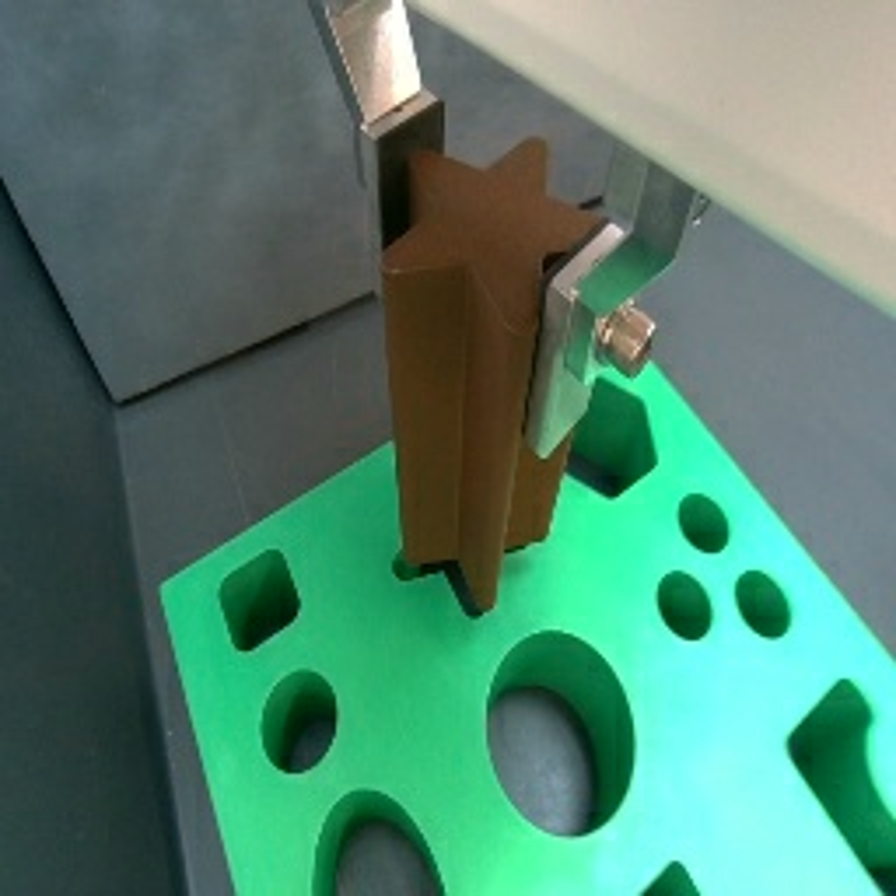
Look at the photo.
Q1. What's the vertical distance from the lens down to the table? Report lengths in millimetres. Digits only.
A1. 242

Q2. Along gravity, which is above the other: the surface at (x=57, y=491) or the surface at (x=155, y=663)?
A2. surface at (x=57, y=491)

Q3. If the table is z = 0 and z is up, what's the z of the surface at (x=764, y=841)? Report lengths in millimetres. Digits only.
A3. 47

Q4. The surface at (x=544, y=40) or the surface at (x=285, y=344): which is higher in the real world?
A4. surface at (x=544, y=40)

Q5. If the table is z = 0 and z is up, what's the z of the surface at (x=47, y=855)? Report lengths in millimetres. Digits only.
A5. 54

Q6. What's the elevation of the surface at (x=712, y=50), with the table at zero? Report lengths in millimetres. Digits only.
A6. 213

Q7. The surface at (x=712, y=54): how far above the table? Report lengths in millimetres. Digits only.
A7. 213

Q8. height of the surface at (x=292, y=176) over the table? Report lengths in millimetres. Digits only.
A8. 55

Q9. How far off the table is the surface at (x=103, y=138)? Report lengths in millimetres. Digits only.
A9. 83

